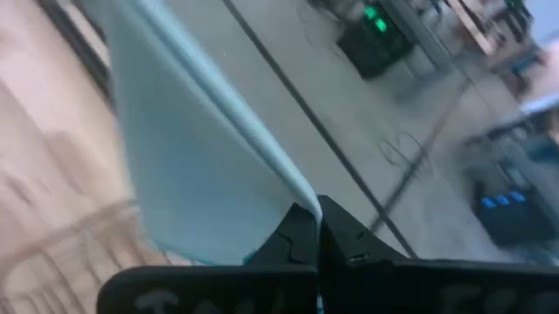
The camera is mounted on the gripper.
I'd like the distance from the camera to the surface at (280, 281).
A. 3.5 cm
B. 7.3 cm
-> A
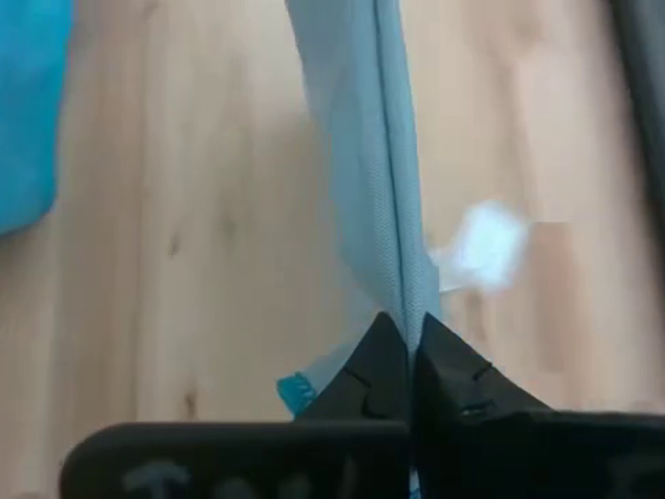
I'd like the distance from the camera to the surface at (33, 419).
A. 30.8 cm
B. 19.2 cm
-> B
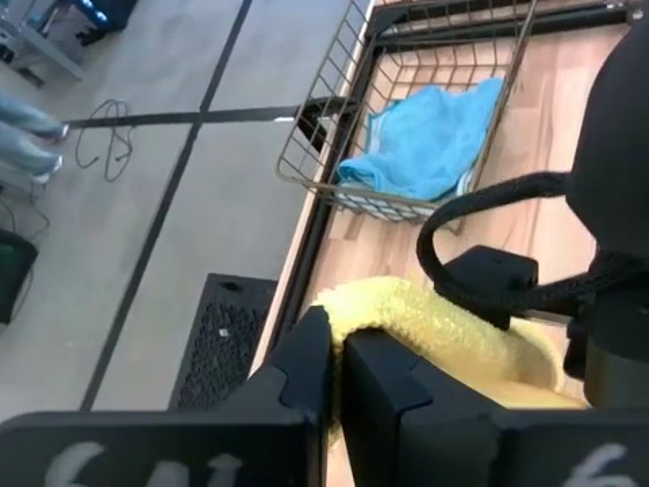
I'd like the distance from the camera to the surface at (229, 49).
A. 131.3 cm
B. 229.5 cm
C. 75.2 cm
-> B
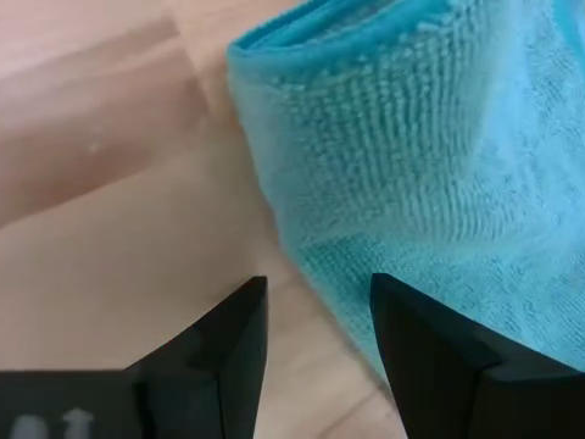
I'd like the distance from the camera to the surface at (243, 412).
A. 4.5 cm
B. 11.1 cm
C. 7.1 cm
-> C
